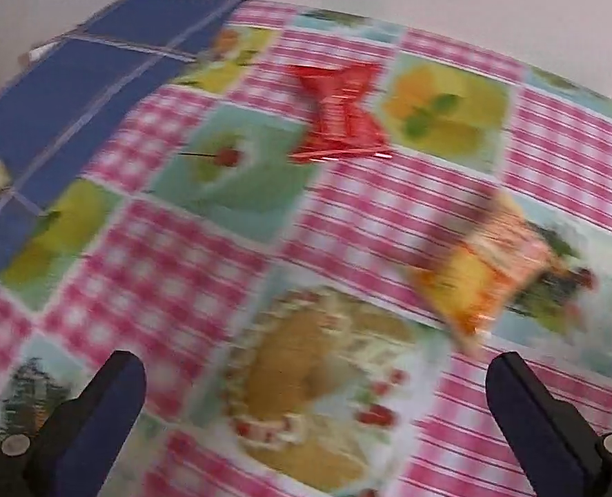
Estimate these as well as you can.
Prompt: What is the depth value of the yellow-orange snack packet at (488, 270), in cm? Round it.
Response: Its depth is about 22 centimeters.

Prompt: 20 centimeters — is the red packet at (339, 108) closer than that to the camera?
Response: no

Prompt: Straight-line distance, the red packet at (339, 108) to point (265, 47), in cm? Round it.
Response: I'd say 17 centimeters.

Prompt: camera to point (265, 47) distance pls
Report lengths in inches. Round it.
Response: I'd estimate 16 inches.

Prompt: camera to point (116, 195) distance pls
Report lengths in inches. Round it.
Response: I'd say 12 inches.

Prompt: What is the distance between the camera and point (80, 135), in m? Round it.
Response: It's about 0.35 meters away.

